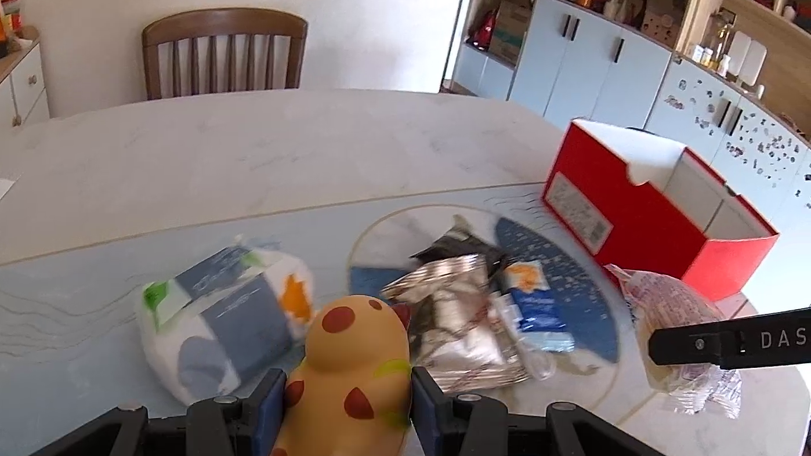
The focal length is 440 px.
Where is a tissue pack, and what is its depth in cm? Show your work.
Location: (213, 324)
Opposite edges: (202, 260), (255, 373)
Size in pixels = √((255 - 202)² + (373 - 260)²) = 125 px
Physical size ≈ 7.2 cm
Depth = focal length × physical size / size in pixels = 440 × 7.2 / 125 = 25.3 cm
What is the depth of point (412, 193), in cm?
44.4
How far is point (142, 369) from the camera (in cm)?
25.2
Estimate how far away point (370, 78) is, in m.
1.336
